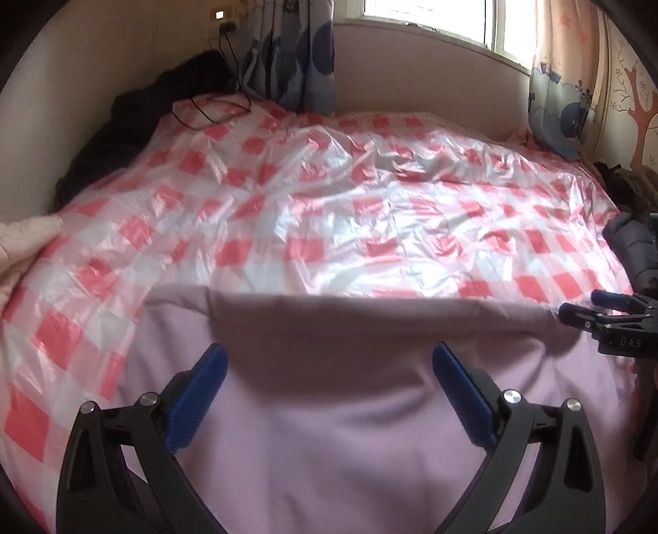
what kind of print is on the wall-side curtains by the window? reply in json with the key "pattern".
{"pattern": "blue rounded shapes"}
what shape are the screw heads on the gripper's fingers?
they're round.
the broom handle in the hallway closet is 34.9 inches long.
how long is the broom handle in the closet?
the broom handle is 34.9 inches long.
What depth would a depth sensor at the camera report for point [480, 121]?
811 mm
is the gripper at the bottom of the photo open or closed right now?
it's open
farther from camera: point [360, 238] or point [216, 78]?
point [216, 78]
